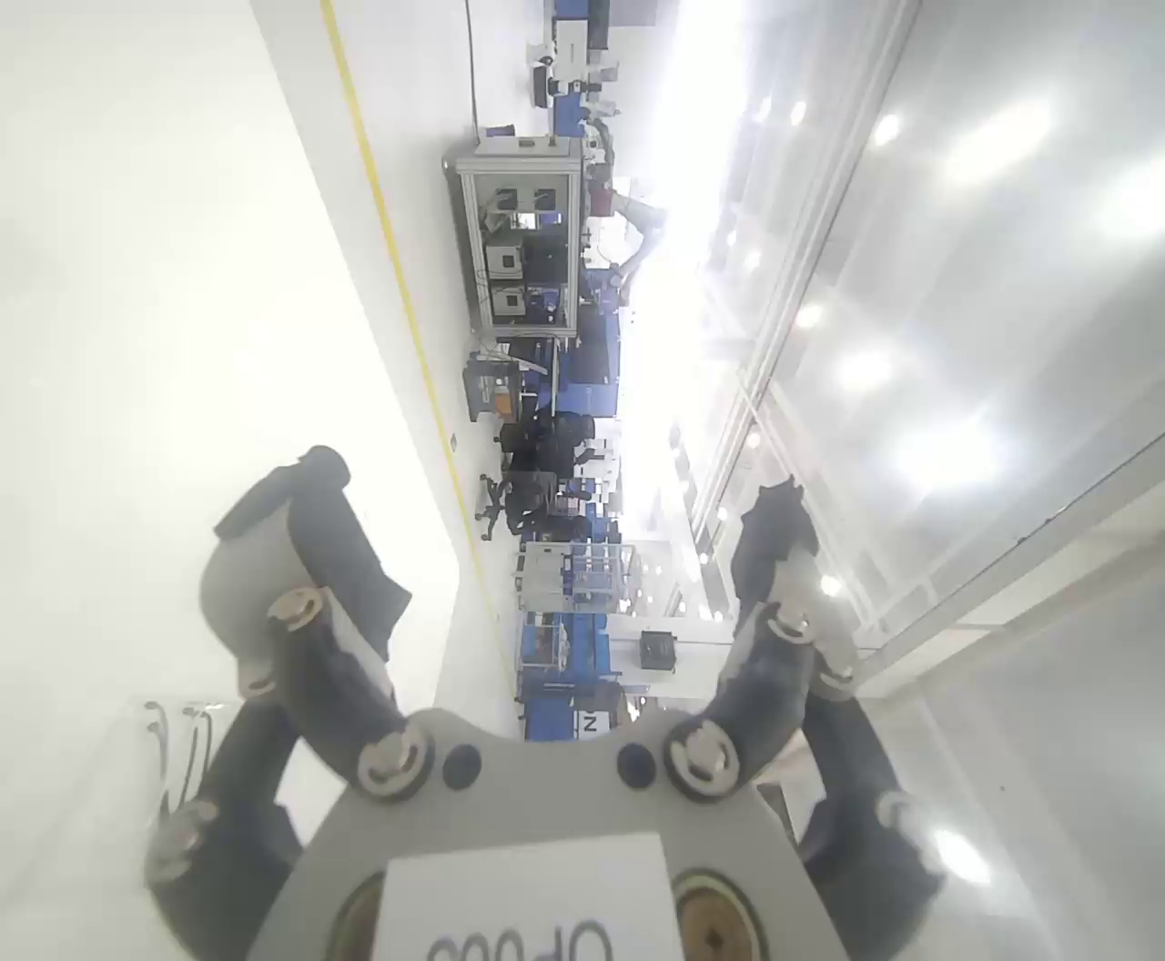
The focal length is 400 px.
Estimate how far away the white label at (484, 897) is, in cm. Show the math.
Physical size: about 3.8 cm
Edge pixels: (382, 897), (672, 897)
Apparent size = 672 - 382 = 290 px
Depth = focal length * physical size / apparent size = 400 * 3.8 / 290 = 5.2 cm
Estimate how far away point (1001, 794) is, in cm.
322.7
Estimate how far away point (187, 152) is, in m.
0.274
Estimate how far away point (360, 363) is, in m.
0.501
